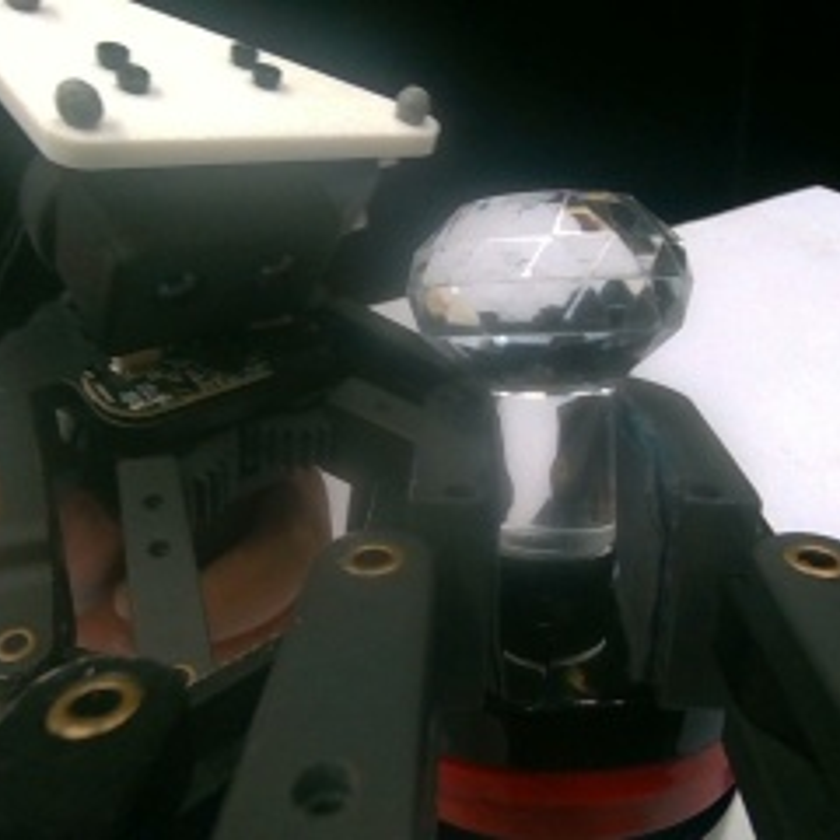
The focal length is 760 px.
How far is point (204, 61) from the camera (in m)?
0.117
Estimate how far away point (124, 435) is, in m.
0.129
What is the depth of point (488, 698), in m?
0.083
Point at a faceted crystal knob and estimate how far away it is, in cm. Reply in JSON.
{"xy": [551, 278], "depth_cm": 8.6}
